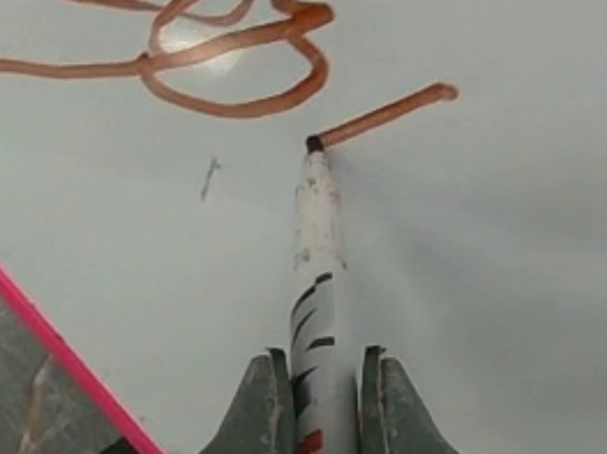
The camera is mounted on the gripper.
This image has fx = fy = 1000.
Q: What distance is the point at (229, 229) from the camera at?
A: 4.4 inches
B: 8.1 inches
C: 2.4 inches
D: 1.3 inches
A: B
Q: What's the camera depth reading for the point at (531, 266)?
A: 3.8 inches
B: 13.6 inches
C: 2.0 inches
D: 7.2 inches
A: D
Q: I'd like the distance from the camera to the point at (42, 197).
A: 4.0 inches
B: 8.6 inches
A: B
